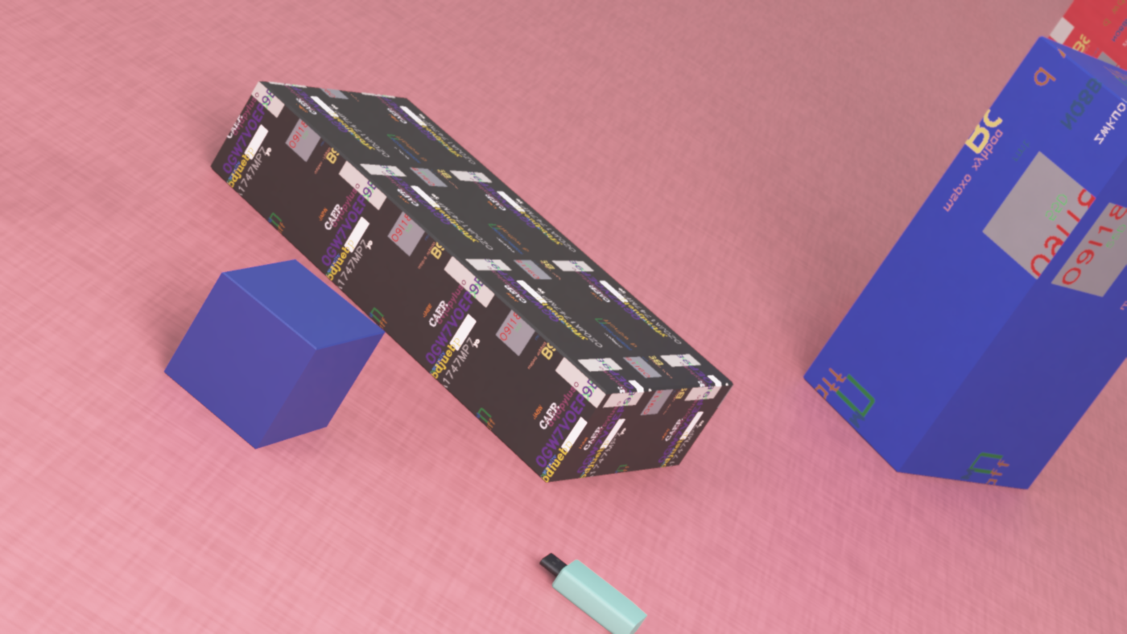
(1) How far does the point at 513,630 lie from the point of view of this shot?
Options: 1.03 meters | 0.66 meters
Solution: 0.66 meters
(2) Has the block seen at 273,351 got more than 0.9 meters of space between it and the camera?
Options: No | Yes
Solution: No
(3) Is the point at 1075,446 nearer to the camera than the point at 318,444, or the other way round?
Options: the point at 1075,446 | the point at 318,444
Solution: the point at 318,444
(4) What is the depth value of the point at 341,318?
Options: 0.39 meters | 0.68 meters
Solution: 0.68 meters
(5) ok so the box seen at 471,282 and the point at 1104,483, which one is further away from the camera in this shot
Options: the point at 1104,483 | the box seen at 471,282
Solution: the point at 1104,483
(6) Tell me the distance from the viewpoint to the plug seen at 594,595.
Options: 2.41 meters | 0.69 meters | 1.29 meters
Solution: 0.69 meters
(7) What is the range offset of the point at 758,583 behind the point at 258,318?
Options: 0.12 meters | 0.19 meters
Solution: 0.12 meters
